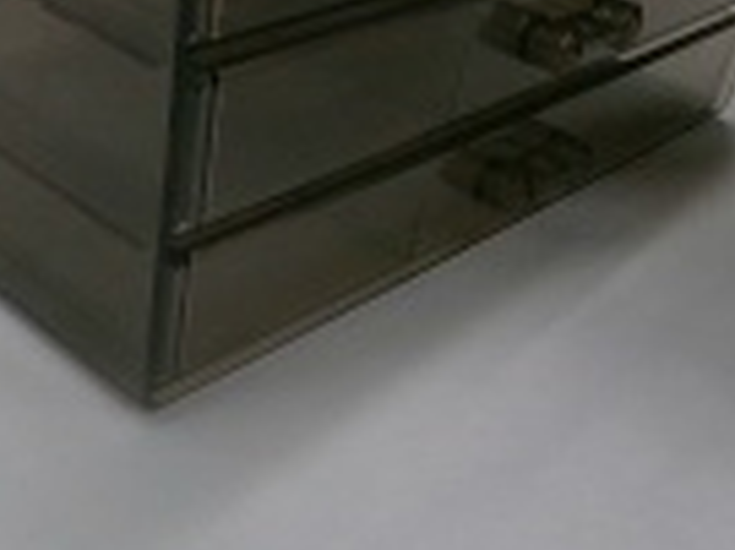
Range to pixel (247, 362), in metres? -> 0.24
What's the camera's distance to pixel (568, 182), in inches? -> 13
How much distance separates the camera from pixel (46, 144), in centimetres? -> 22
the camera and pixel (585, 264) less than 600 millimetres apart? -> yes
